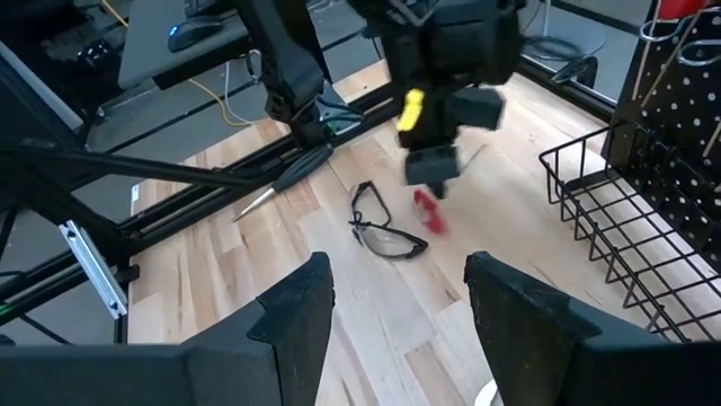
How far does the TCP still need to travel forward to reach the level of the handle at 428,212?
approx. 35.9cm
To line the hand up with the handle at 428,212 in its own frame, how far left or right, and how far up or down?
right 7.1cm / down 12.7cm
